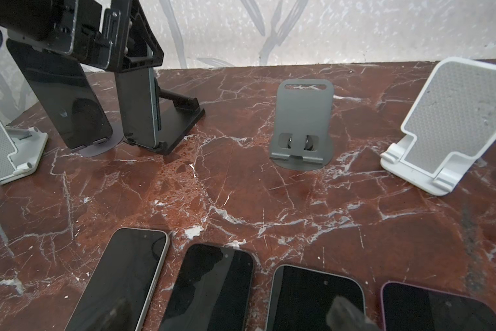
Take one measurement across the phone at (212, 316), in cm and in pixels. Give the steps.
Actual size: about 7.1 cm
Endpoints: (166, 307), (244, 322)
Apparent size = sqrt((244 - 166)^2 + (322 - 307)^2) = 79 px
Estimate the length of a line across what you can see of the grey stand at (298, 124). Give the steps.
Actual size: about 5.8 cm
Endpoints: (274, 124), (329, 125)
Apparent size = sqrt((329 - 274)^2 + (125 - 124)^2) = 55 px
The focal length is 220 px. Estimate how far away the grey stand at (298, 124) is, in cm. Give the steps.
Depth = focal length * actual size / apparent size = 220 * 5.8 / 55 = 23.2 cm
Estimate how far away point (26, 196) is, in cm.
33.6
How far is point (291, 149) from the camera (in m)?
0.255
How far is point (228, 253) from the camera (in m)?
0.218
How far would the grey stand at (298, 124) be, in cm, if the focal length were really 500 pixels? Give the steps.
Depth = focal length * actual size / apparent size = 500 * 5.8 / 55 = 52.7 cm
